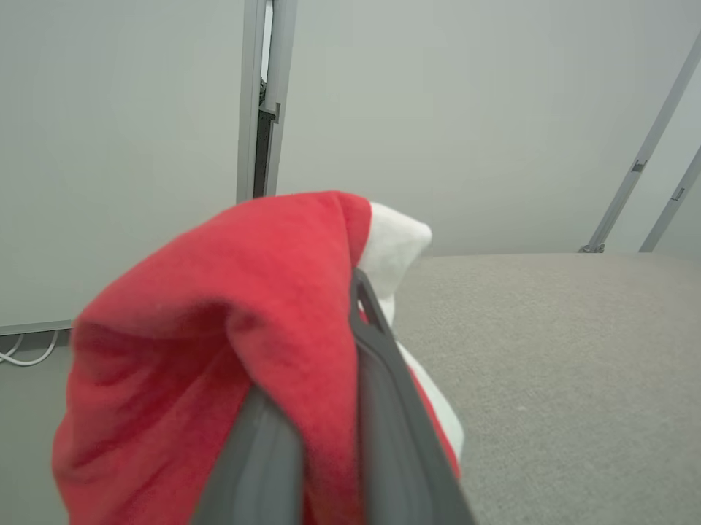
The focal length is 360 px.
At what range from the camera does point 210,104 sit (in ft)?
1.826

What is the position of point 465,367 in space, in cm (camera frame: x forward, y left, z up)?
(30.6, -9.7, -8.9)

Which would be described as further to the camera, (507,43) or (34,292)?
(507,43)

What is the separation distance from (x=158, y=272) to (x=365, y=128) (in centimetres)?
66.4

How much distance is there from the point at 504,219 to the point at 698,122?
0.617m

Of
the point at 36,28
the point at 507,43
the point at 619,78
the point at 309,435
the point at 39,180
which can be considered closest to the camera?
the point at 309,435

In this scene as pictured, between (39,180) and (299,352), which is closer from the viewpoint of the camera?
(299,352)

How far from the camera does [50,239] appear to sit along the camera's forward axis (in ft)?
1.830

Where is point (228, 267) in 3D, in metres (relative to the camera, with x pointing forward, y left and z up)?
(0.070, 0.024, -0.001)

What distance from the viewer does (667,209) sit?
1075mm

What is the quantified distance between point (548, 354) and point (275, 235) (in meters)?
0.335

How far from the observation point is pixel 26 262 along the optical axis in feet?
1.835

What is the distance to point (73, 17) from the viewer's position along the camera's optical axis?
0.435m

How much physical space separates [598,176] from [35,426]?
1430mm

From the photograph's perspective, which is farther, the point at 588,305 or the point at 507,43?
the point at 507,43

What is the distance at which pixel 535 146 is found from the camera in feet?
2.903

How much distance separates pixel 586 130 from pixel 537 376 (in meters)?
0.885

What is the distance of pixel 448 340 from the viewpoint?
335mm

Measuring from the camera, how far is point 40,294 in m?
0.593

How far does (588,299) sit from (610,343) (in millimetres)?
93

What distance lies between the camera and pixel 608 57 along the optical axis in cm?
82.6

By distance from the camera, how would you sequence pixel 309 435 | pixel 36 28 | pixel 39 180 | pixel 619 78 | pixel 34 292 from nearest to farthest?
pixel 309 435
pixel 36 28
pixel 39 180
pixel 34 292
pixel 619 78

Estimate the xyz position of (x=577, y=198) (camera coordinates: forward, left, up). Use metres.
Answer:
(1.062, -0.668, 0.189)
